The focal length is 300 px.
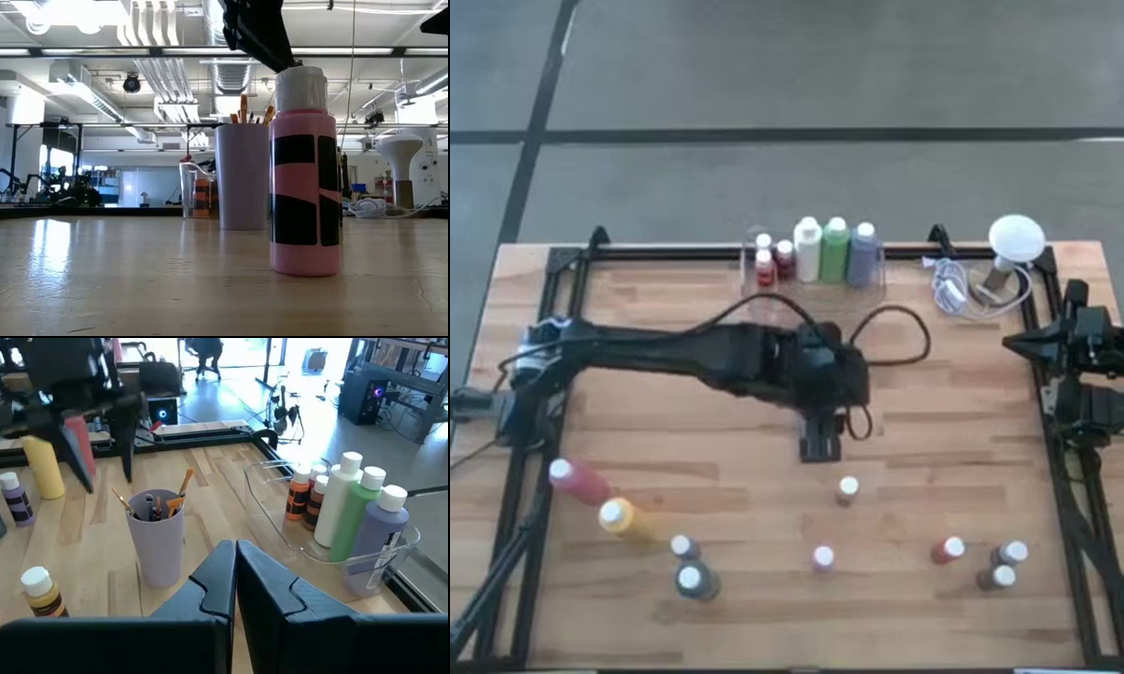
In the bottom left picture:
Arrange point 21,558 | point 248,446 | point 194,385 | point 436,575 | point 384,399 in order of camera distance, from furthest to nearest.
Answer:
point 194,385 > point 384,399 > point 436,575 > point 248,446 > point 21,558

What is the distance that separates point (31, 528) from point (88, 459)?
0.21 m

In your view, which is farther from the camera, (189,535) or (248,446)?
(248,446)

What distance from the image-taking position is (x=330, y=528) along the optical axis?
19.78 inches

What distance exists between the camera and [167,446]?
81.9cm

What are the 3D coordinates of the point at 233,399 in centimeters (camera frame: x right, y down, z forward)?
(10.8, -135.3, 381.3)

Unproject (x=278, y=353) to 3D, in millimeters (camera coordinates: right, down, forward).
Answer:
(858, -2410, 4759)

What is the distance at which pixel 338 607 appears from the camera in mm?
62

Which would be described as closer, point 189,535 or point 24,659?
point 24,659

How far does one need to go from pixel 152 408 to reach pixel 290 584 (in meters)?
2.47

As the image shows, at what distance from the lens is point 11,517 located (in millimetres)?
556

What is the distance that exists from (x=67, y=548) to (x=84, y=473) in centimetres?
26.5

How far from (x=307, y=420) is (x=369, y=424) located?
66.6 centimetres

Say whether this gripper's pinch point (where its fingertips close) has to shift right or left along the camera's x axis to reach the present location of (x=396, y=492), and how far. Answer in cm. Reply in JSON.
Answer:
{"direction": "right", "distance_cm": 19.8}

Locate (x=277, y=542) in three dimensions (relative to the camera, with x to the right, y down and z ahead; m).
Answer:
(0.093, 0.063, 0.535)

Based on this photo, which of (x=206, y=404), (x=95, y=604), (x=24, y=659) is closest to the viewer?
(x=24, y=659)

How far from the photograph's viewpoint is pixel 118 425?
0.940 ft

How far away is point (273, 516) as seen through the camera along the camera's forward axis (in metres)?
0.59

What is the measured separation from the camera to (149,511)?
39.0 cm

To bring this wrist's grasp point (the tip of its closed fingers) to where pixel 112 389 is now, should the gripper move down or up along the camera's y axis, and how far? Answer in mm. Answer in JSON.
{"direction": "up", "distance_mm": 127}

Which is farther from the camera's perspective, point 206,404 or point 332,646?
point 206,404

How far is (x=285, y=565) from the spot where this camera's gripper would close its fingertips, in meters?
0.40

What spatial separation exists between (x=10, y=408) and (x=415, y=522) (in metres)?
2.20

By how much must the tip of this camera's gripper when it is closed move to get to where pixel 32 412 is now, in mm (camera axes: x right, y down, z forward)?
(-180, -102, 154)

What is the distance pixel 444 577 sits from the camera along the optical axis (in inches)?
61.98

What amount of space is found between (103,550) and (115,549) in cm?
2.0

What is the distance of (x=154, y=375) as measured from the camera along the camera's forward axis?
0.28 m
